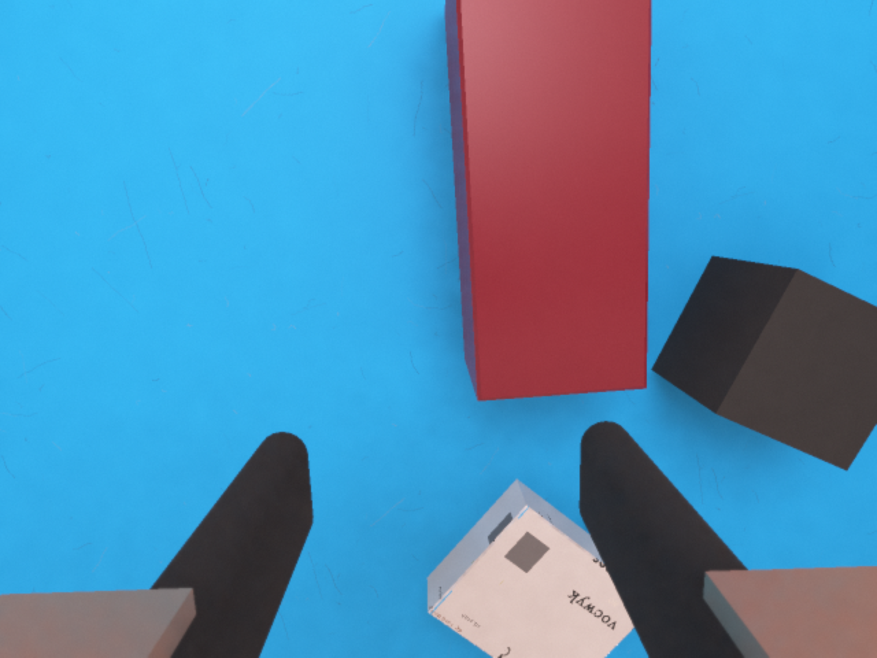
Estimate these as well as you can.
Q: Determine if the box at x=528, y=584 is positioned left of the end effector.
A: No
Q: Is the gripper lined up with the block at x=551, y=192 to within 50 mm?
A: No
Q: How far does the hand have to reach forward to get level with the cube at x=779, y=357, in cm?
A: 9.4 cm
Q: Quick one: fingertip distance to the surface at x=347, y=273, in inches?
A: 6.0 in
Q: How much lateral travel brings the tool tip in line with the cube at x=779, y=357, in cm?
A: 11.7 cm right
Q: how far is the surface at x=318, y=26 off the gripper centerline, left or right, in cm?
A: 4.7 cm left
